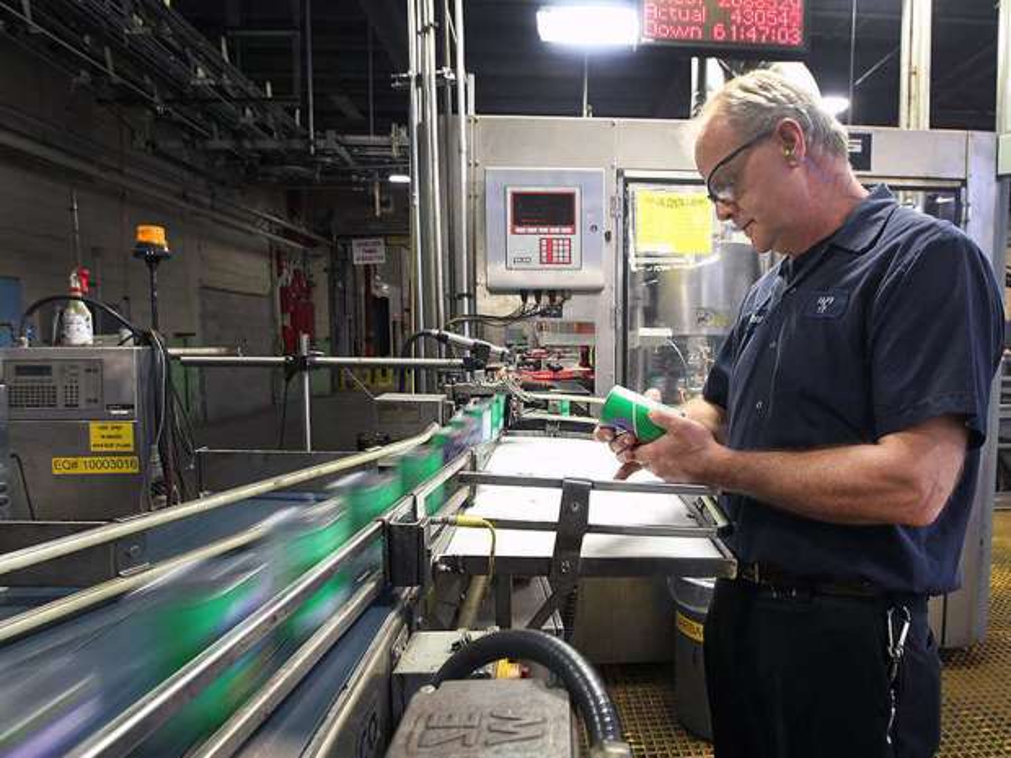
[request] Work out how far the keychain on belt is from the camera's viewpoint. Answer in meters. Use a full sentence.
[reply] The keychain on belt has a depth from the camera of 0.939 m.
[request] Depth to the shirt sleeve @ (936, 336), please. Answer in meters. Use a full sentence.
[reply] The range from the camera to the shirt sleeve @ (936, 336) is 0.851 m.
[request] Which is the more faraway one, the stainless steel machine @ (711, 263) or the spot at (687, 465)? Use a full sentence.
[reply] Checking the stainless steel machine @ (711, 263) against the spot at (687, 465), the farther from the camera turns out to be the stainless steel machine @ (711, 263).
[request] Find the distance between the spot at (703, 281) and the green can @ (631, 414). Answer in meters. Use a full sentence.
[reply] distance from the spot at (703, 281) to the green can @ (631, 414) is roughly 1.296 m
